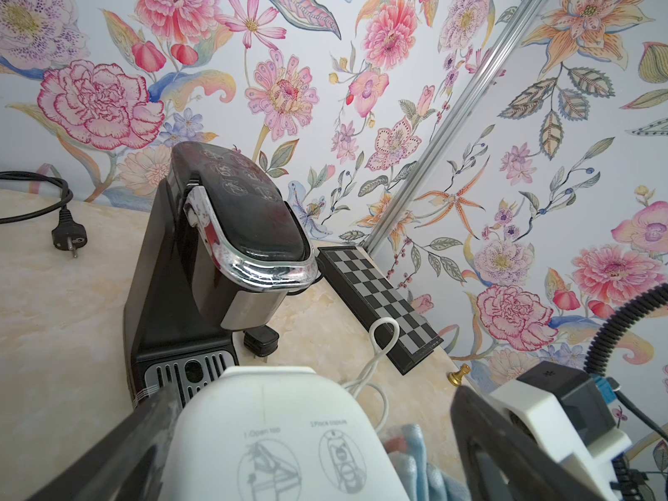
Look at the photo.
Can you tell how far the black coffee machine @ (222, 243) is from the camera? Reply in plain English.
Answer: From where the picture was taken, the black coffee machine @ (222, 243) is about 19.0 centimetres away.
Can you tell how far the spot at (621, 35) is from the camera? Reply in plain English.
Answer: From where the picture was taken, the spot at (621, 35) is about 59.0 centimetres away.
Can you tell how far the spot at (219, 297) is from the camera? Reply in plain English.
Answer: From where the picture was taken, the spot at (219, 297) is about 21.4 centimetres away.
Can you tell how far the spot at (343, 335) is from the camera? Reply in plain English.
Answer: From where the picture was taken, the spot at (343, 335) is about 55.3 centimetres away.
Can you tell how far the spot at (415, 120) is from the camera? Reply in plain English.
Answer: From where the picture was taken, the spot at (415, 120) is about 76.4 centimetres away.
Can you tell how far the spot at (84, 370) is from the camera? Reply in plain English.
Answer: From where the picture was taken, the spot at (84, 370) is about 28.4 centimetres away.
